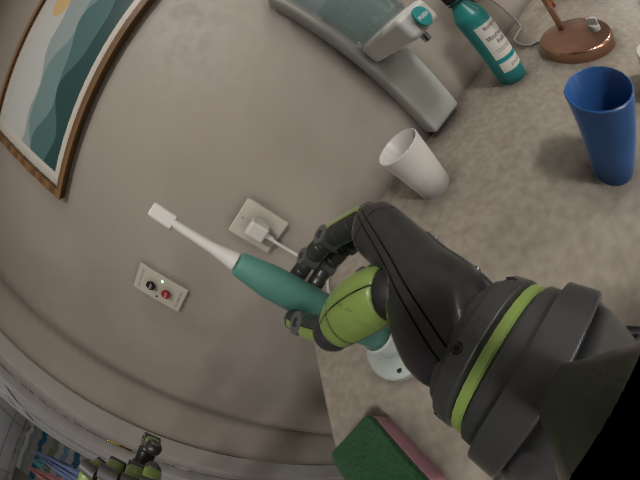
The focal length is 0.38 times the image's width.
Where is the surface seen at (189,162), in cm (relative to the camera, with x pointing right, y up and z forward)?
(-21.6, 12.8, 35.4)

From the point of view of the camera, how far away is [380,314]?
97 mm

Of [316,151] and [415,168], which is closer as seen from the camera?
[415,168]

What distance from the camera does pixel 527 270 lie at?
157 mm

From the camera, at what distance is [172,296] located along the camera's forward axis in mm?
446

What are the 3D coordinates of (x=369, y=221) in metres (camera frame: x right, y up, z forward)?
(0.025, 0.009, 0.123)

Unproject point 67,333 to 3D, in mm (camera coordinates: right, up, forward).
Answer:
(-825, -305, 452)

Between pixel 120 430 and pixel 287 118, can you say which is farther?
pixel 120 430

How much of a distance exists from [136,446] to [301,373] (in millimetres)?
591

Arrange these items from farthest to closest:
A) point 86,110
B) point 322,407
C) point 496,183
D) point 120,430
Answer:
1. point 322,407
2. point 120,430
3. point 86,110
4. point 496,183

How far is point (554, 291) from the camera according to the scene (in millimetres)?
47

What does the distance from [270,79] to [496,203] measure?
35.6 cm

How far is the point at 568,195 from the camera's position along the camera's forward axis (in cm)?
14.1

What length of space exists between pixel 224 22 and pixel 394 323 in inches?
17.87

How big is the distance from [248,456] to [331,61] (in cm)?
111.0

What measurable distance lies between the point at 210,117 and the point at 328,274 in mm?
314

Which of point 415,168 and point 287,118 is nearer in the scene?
point 415,168

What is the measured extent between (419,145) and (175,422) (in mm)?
965

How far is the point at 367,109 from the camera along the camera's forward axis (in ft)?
1.19

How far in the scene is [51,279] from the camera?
374mm

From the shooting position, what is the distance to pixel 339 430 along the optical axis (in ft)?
0.73

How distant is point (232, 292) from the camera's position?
0.47 meters

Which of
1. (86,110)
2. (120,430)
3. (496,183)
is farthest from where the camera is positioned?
(120,430)
